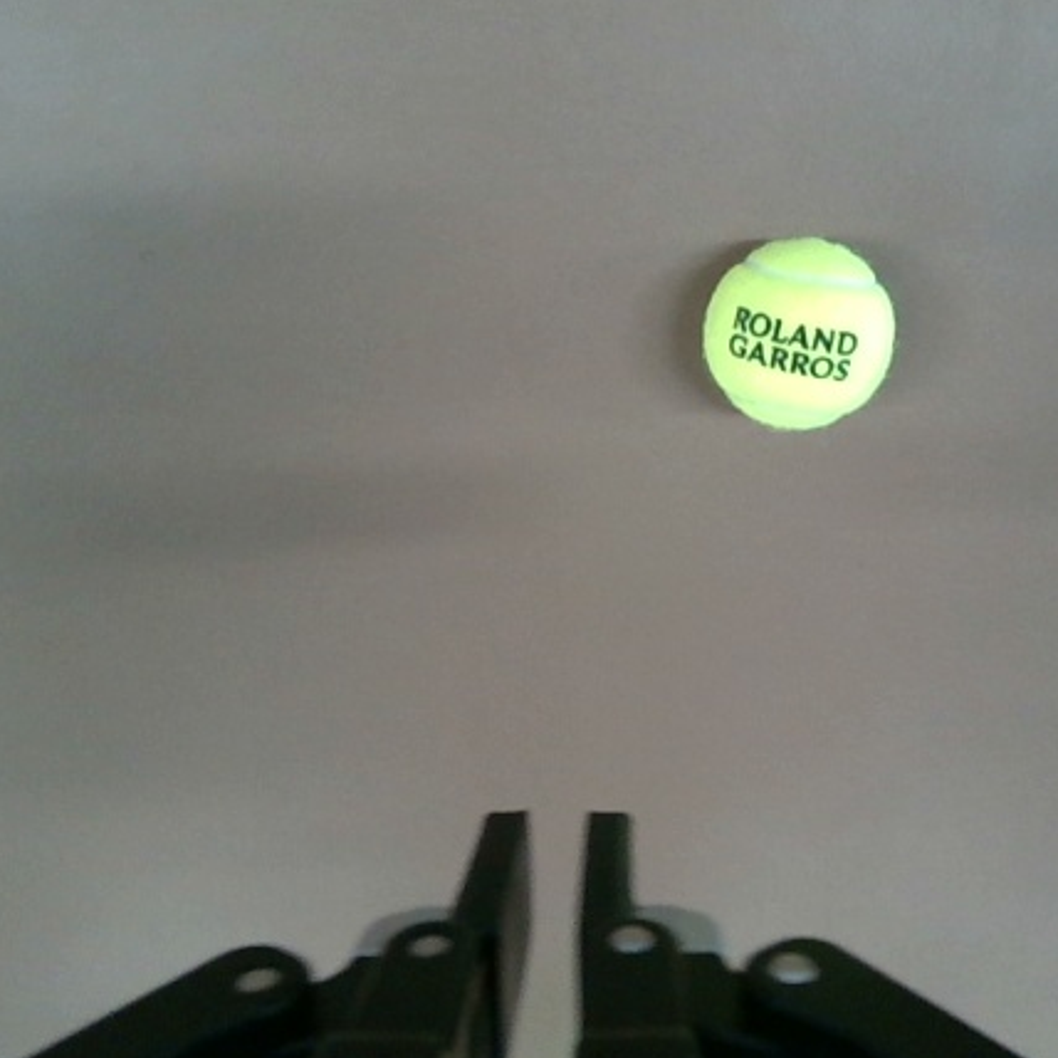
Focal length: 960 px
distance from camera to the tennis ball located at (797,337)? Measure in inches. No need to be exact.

Roughly 13 in from the viewpoint.

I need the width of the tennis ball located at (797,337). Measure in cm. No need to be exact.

I'd put it at 6 cm.

